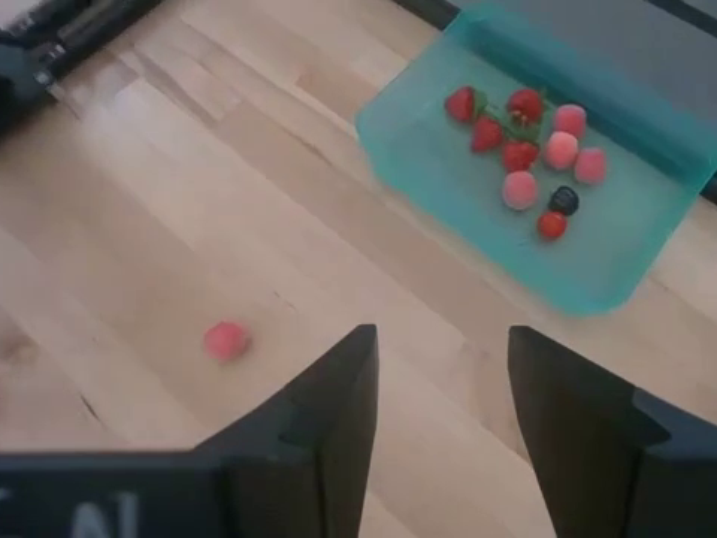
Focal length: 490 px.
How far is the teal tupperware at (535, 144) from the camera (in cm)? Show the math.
Actual size ≈ 19.5 cm
Endpoints: (469, 241), (595, 59)
Size in the image = √((595 - 469)² + (241 - 59)²) = 221 px
Depth = focal length · actual size / size in the image = 490 · 19.5 / 221 = 43.2 cm
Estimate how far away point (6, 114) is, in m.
0.459
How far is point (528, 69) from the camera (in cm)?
46.5
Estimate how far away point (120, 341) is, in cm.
40.5
